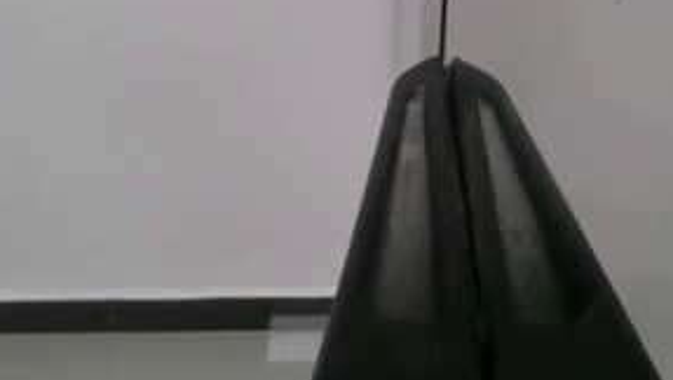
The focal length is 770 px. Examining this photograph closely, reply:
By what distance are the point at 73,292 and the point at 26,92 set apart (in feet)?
1.13

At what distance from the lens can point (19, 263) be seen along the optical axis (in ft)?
3.30

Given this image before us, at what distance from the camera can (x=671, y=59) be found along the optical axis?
15.44 inches

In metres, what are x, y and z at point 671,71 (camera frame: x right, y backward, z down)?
(0.180, -0.398, -0.064)

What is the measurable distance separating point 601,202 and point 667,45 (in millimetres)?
125

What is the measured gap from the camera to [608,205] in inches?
18.92

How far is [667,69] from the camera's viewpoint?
396mm

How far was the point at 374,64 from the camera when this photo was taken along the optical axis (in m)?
0.76

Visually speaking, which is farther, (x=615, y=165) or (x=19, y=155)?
(x=19, y=155)

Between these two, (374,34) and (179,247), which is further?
(179,247)

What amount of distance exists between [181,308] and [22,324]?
0.22m

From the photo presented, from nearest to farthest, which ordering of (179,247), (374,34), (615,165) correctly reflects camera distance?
(615,165), (374,34), (179,247)

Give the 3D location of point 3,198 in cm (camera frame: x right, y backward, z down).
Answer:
(-38.6, -91.5, 0.7)

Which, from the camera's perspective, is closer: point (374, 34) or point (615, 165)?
point (615, 165)

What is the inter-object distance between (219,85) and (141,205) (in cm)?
21.7

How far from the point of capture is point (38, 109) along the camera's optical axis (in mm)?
812

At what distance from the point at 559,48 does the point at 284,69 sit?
417mm

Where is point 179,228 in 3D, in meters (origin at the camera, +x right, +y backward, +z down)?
(-0.191, -0.951, 0.045)

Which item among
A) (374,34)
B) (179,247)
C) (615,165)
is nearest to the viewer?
(615,165)

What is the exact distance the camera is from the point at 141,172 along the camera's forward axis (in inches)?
34.59

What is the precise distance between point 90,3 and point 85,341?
1.791ft

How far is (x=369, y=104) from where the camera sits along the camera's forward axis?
0.79 meters

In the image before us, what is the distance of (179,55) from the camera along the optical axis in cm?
75.6
